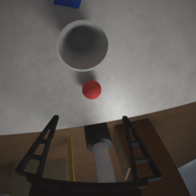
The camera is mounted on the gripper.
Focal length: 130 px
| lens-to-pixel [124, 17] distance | 22.8 cm |
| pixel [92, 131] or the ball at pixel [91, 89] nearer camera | The ball at pixel [91, 89] |
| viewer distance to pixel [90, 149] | 42.6 cm |
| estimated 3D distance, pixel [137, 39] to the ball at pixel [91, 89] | 15.1 cm |
